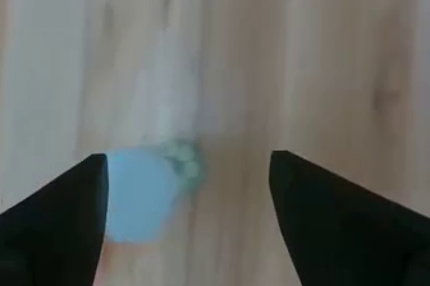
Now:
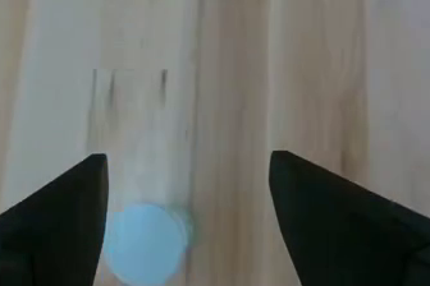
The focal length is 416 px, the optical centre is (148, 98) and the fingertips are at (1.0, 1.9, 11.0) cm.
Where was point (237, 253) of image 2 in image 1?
[247, 194]
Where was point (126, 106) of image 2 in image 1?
[124, 29]
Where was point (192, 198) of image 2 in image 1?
[198, 133]
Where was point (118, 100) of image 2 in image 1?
[116, 21]
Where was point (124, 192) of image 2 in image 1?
[124, 131]
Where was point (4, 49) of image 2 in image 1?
out of view
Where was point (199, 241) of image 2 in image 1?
[204, 183]
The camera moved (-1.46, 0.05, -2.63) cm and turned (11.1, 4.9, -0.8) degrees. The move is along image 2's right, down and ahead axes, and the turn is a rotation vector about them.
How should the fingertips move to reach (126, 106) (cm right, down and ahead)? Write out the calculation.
Match in image 1: (124, 29)
Lens distortion: small
Corrected for the turn = (124, 29) rotated by (-11.1, -4.9, 0.8) degrees = (89, 109)
Disparity in x = 89 − 126 = -37 px
Pixels from centre = 89 − 148 = -59 px
Depth = (focal length × move right − pixels from centre × move ahead) / disparity = (416 × (-1.46) − (-59) × (-2.63)) / (-37) = (-607.36 − 155.17) / (-37) = -762.53 / (-37) = 20.6 cm
Right of the camera = (x − centre x) × depth / focal length = (126 − 148) × 20.6 / 416 = -1.1 cm
Down from the camera = (y − centre y) × depth / focal length = (106 − 98) × 20.6 / 416 = 0.4 cm
Offset = (right, down, depth) − fingertips = (-1.1, 0.4, 20.6) − (1.0, 1.9, 11.0) = (-2.1, -1.5, 9.6) cm
Would closing now pinch that exact spot? no
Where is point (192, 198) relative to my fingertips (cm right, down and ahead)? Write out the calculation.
Match in image 1: (198, 133)
Lens distortion: small
Corrected for the turn = (198, 133) rotated by (-11.1, -4.9, 0.8) degrees = (162, 217)
Disparity in x = 162 − 192 = -30 px
Pixels from centre = 162 − 148 = 14 px
Depth = (focal length × move right − pixels from centre × move ahead) / disparity = (416 × (-1.46) − 14 × (-2.63)) / (-30) = (-607.36 − (-36.82)) / (-30) = -570.54 / (-30) = 19.0 cm
Right of the camera = (x − centre x) × depth / focal length = (192 − 148) × 19.0 / 416 = 2.0 cm
Down from the camera = (y − centre y) × depth / focal length = (198 − 98) × 19.0 / 416 = 4.6 cm
Offset = (right, down, depth) − fingertips = (2.0, 4.6, 19.0) − (1.0, 1.9, 11.0) = (1.0, 2.7, 8.0) cm
Would closing now pinch that exact spot? no
